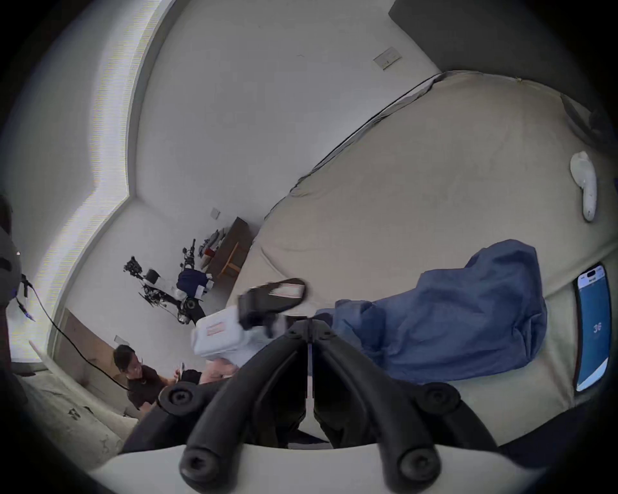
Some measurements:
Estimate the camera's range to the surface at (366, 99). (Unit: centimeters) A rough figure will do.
Somewhere near 91 centimeters.
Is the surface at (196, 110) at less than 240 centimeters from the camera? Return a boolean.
true
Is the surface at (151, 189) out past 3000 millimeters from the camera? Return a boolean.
false
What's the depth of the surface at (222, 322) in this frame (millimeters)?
209 millimeters or so.
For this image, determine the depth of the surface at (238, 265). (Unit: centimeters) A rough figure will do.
Looks like 173 centimeters.
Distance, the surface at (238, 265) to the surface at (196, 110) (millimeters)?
It comes to 1499 millimeters.
